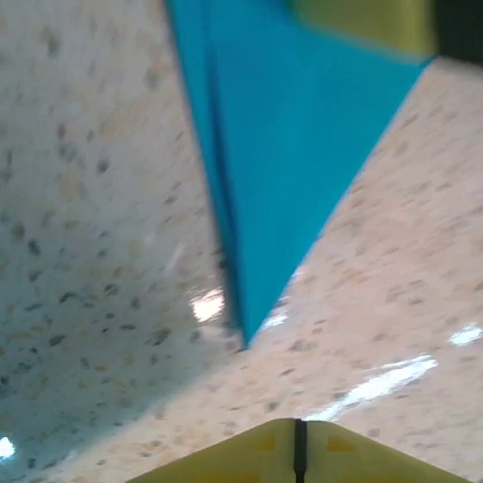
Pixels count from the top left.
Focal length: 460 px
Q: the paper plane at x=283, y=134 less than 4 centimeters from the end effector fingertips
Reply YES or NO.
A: NO
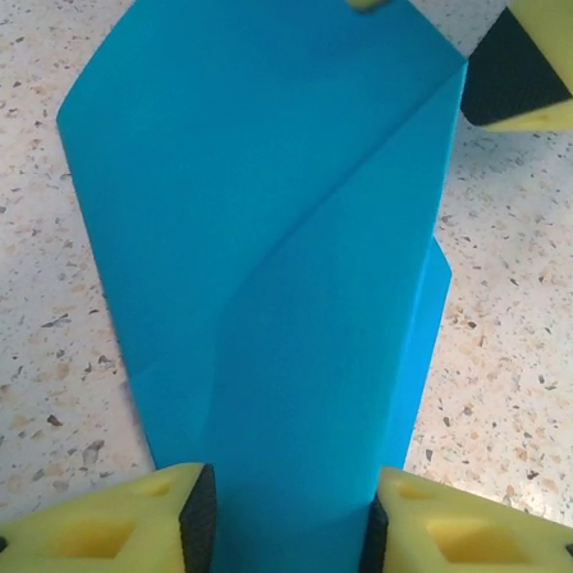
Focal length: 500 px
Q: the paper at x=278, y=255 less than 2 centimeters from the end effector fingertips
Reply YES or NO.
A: NO
